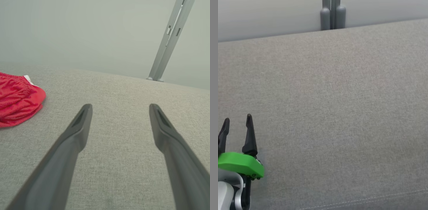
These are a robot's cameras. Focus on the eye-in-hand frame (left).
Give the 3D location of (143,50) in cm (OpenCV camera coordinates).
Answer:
(18.5, -26.2, 66.1)

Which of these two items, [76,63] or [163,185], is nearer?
[163,185]

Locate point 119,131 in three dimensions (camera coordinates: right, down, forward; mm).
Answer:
(25, 46, 247)

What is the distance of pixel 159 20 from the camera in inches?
22.85

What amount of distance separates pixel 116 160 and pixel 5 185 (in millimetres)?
138

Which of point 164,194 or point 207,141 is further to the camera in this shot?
point 207,141

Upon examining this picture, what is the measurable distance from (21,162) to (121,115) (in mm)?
175

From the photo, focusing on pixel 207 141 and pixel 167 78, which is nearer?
pixel 207 141

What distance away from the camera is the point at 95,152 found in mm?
213

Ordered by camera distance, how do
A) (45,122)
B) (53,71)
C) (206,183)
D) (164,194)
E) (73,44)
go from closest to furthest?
(206,183)
(164,194)
(45,122)
(53,71)
(73,44)

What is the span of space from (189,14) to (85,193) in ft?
2.417

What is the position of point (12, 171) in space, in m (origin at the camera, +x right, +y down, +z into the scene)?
(-0.114, 0.082, 0.182)

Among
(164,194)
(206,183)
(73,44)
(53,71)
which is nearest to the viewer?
(206,183)

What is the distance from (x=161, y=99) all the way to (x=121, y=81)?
0.397 ft

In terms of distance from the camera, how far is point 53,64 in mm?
713

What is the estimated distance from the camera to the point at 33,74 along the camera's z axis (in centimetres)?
36.1

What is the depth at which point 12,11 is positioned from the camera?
0.570 m

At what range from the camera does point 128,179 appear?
0.625 feet

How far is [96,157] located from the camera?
20.7 cm

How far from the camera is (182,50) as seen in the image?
2.147ft

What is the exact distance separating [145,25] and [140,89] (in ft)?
1.264

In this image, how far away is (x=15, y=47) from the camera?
0.665m

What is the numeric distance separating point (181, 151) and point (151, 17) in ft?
2.172
